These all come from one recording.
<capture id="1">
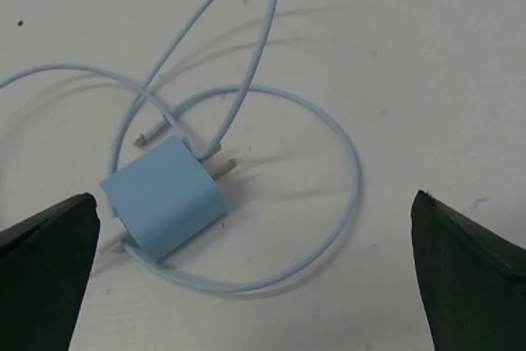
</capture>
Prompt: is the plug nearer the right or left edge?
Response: left

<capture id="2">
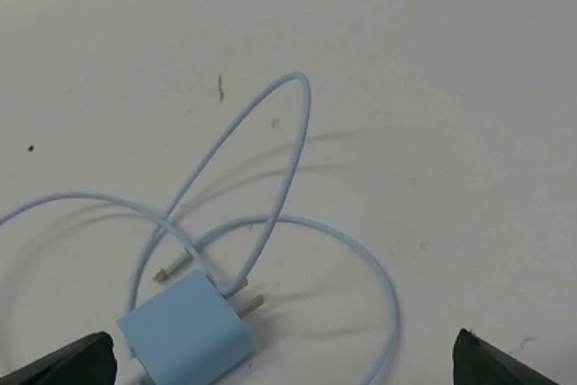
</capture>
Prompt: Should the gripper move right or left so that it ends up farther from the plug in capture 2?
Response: right

